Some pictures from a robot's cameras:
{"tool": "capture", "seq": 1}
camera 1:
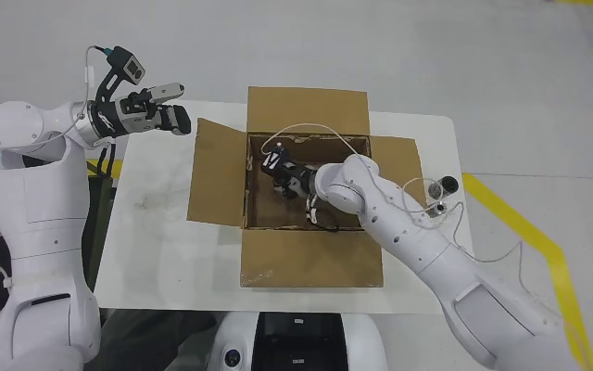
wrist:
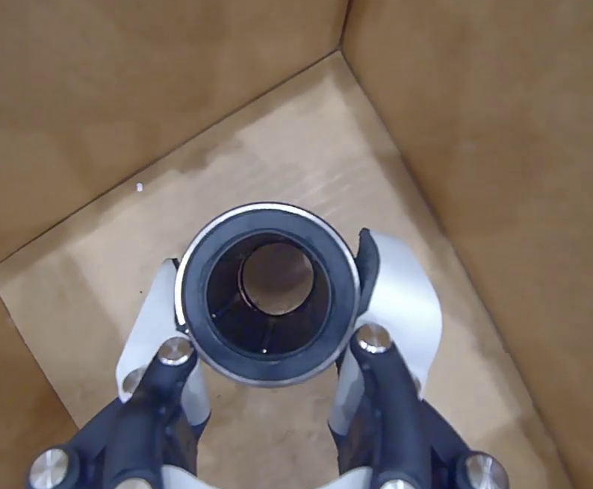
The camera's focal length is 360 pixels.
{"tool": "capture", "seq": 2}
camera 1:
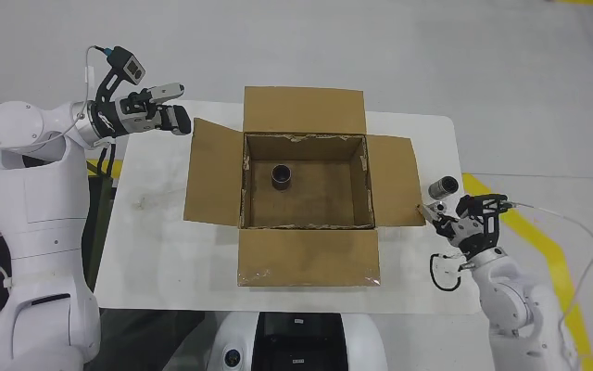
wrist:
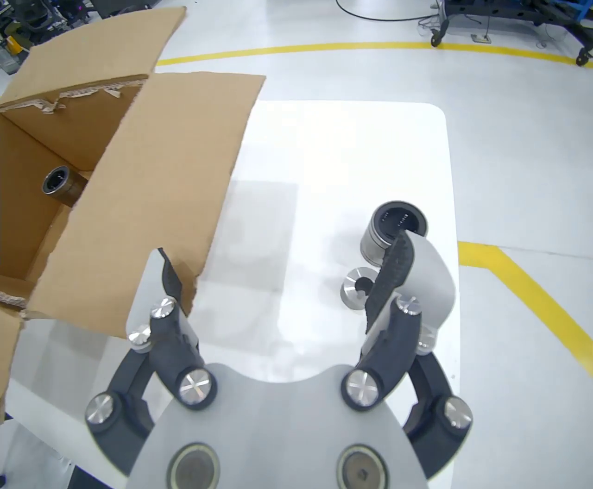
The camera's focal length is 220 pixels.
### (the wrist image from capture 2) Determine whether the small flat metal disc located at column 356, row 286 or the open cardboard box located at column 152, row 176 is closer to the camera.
open cardboard box

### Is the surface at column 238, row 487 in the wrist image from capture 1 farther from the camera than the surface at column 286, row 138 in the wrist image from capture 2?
No

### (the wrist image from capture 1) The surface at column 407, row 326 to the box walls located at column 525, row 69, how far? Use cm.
6.5

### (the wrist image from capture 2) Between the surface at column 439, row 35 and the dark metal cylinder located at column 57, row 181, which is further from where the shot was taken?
surface at column 439, row 35

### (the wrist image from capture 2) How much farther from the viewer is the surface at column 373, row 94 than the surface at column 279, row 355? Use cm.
98.6

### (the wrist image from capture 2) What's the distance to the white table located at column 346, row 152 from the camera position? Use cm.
33.1

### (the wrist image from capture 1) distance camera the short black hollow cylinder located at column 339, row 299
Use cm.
9.2

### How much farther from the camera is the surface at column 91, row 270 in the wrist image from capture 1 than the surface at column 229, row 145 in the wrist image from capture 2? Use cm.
2.4

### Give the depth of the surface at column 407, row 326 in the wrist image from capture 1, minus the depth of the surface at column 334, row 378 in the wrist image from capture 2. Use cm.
2.6

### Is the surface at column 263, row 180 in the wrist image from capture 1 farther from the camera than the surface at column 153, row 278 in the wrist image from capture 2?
Yes

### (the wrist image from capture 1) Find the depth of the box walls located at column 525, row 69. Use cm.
8.1

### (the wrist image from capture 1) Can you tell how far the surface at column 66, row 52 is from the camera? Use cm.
8.3

